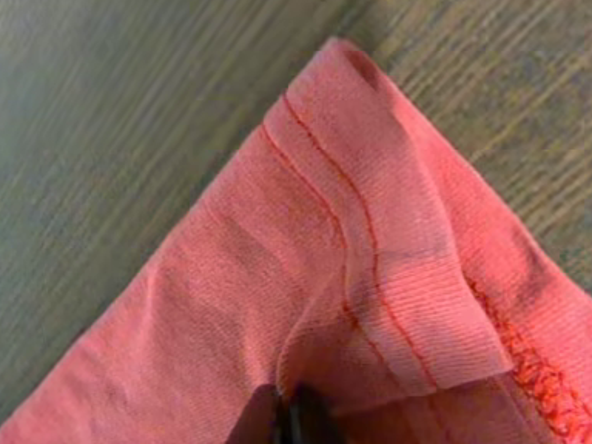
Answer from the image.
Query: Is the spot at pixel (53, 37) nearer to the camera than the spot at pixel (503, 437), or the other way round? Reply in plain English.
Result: Going with the spot at pixel (503, 437).
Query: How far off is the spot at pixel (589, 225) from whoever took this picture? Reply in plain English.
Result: I'd say 0.076 metres.
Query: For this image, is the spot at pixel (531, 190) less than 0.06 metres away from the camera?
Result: no
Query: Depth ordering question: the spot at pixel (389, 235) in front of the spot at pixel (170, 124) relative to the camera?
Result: yes
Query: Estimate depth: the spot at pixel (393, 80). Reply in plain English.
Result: I'd say 0.090 metres.
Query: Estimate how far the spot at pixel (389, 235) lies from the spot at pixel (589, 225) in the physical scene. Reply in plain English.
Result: I'd say 0.030 metres.
